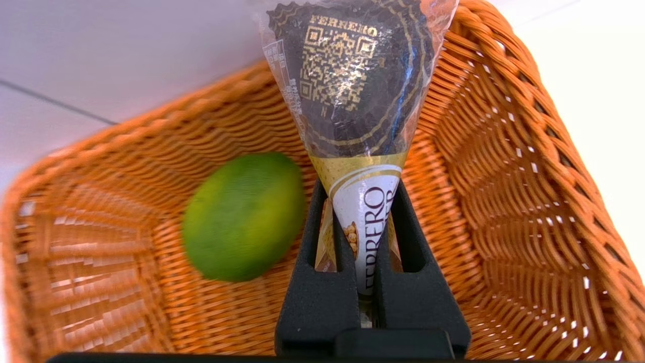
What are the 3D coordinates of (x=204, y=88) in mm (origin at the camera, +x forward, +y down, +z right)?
(172, -50, -64)

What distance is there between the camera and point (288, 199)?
183mm

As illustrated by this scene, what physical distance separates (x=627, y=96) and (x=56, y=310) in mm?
383

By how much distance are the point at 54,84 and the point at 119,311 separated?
0.489 feet

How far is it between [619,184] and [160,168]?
0.295 m

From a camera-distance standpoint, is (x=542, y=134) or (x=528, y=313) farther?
(x=528, y=313)

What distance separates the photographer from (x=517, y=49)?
14.4 cm

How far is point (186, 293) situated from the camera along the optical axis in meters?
0.239

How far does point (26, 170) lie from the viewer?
194 mm

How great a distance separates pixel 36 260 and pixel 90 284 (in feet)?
0.107

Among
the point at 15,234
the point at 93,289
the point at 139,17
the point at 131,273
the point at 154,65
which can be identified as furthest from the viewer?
the point at 131,273

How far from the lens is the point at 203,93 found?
169 millimetres

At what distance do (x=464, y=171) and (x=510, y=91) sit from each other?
2.54 inches

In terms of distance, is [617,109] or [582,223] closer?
[582,223]

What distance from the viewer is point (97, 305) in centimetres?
20.6

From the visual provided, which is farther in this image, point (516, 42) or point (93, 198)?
point (93, 198)

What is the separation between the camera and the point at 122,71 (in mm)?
153

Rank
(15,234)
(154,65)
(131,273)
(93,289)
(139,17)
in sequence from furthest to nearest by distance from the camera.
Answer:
(131,273) → (93,289) → (15,234) → (154,65) → (139,17)

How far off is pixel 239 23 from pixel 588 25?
24.0 centimetres

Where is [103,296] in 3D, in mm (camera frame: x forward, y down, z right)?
(212, 74, -145)

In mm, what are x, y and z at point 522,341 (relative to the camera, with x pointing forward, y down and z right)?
(160, 78, 97)

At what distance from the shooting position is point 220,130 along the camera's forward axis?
0.188 metres

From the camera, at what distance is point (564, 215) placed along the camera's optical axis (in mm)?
136
